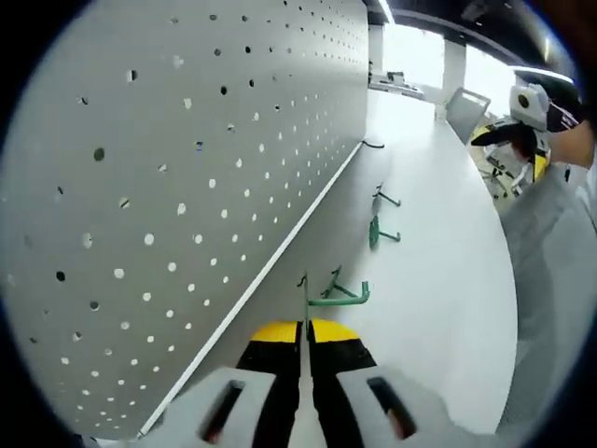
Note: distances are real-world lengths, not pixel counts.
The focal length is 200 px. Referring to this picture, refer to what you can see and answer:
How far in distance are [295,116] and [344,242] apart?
0.15 m

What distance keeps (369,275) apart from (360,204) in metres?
0.12

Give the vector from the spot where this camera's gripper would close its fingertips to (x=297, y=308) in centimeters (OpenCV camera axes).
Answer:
(-0.1, 2.8, 5.9)

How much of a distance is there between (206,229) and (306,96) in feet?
0.51

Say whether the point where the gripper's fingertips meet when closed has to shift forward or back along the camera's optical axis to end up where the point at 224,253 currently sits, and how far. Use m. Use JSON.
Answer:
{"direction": "forward", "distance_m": 0.019}

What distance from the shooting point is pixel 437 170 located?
0.36 metres

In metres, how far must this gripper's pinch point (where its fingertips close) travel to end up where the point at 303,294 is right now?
0.07

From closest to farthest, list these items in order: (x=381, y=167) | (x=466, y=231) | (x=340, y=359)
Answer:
(x=340, y=359)
(x=466, y=231)
(x=381, y=167)

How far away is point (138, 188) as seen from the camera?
6.8cm

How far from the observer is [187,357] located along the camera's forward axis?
126mm

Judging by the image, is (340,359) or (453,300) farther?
(453,300)

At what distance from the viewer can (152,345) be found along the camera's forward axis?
0.09 meters

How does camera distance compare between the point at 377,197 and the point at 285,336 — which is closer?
the point at 285,336

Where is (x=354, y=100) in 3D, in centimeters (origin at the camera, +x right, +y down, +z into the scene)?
(10.0, -23.8, 30.2)

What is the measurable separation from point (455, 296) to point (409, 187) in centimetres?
21.1

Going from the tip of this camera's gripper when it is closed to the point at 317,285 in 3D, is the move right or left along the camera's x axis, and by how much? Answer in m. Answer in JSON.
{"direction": "right", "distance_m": 0.020}

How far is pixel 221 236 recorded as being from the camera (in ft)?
0.44

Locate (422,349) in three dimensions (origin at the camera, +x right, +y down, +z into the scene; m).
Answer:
(0.117, 0.118, 0.138)

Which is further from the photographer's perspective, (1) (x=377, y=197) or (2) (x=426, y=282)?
(1) (x=377, y=197)

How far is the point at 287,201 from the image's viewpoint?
20.9 cm

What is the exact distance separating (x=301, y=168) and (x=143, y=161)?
0.17 m

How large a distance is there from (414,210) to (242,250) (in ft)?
0.83

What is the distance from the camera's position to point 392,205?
0.915 feet

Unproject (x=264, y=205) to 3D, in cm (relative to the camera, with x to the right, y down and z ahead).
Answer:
(-3.3, -2.0, 17.3)

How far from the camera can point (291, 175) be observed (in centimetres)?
19.8

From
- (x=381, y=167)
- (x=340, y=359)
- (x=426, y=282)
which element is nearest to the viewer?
(x=340, y=359)

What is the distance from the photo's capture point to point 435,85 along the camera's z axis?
3.01m
